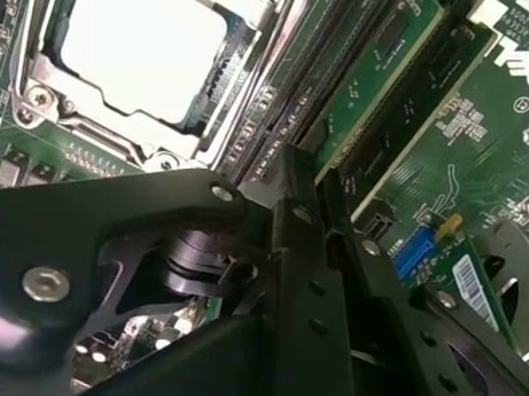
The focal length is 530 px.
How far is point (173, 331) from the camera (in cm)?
22.4
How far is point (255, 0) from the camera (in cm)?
15.2
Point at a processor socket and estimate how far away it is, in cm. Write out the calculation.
Location: (168, 11)
Edge pixels: (36, 0), (279, 57)
Apparent span = sqrt((279 - 36)^2 + (57 - 0)^2) = 250 px
Physical span: about 7.6 cm
Depth = focal length * physical span / apparent span = 530 * 7.6 / 250 = 16.1 cm
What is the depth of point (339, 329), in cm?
8.6
